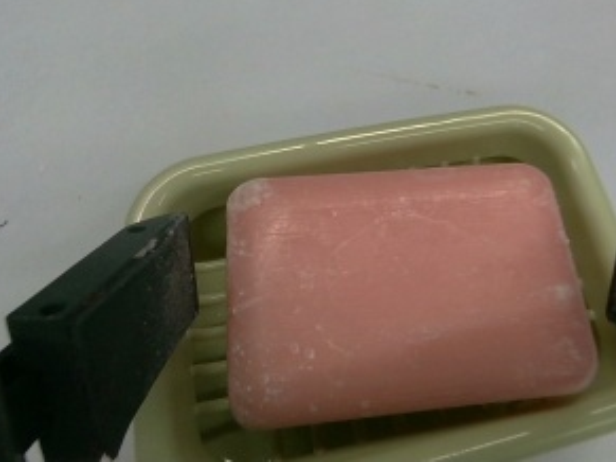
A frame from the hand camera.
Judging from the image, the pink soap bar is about 0.073m long.
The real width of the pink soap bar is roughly 0.049m.
